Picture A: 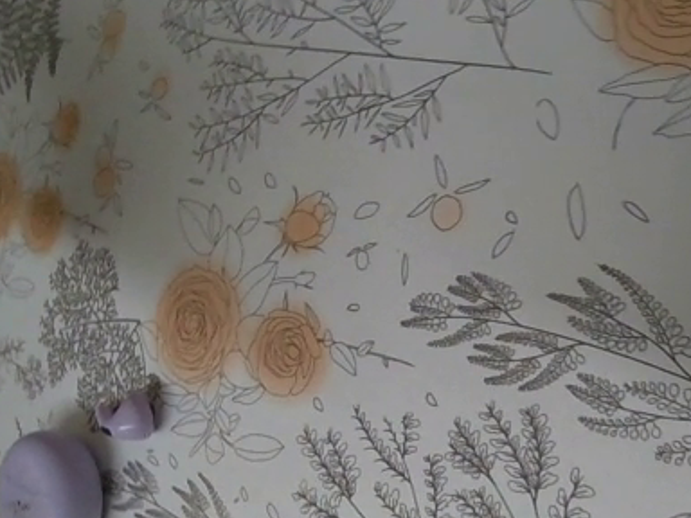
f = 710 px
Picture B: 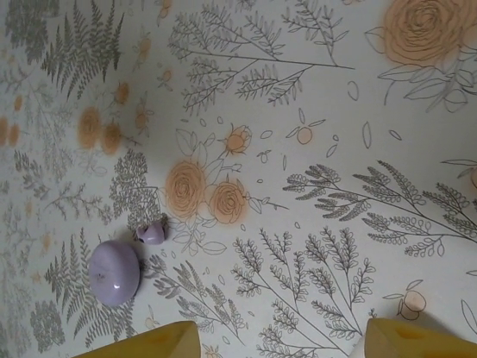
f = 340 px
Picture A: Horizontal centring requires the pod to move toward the right.
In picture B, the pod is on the left.
